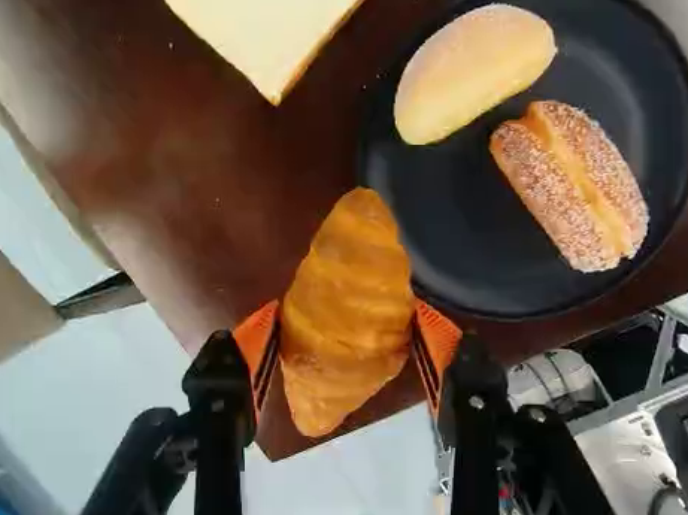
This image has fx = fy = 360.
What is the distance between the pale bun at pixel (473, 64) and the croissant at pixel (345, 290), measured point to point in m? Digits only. 0.168
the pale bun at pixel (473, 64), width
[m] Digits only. 0.058
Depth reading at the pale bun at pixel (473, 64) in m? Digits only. 0.221
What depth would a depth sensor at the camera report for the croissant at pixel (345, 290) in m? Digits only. 0.158
